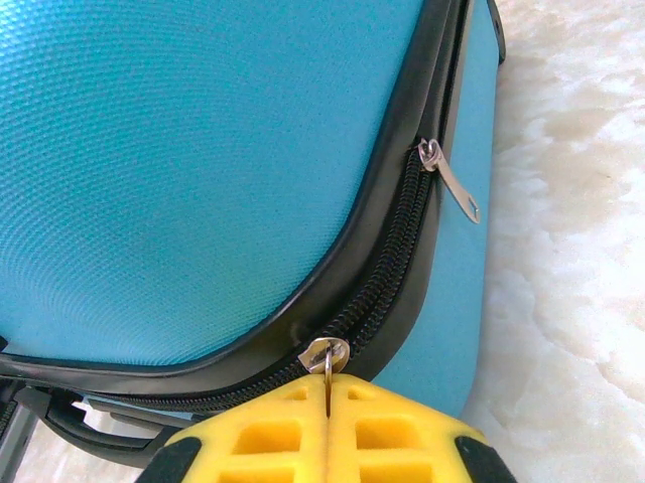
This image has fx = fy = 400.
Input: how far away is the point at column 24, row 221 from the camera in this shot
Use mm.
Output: 64mm
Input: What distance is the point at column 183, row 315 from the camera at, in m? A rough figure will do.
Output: 0.08m
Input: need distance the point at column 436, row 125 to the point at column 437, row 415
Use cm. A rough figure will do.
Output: 10cm
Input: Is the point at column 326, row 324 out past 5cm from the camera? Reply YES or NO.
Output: YES
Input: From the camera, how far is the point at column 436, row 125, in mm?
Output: 140mm
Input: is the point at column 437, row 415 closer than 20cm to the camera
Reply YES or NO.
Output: YES
